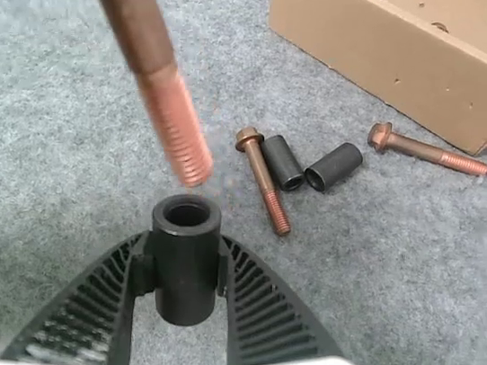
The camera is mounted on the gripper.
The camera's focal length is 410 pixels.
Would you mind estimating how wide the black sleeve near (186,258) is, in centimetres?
1.9 cm.
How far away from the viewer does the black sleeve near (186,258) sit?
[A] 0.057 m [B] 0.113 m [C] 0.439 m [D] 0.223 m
[B]
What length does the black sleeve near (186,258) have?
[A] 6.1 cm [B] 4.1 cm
[B]
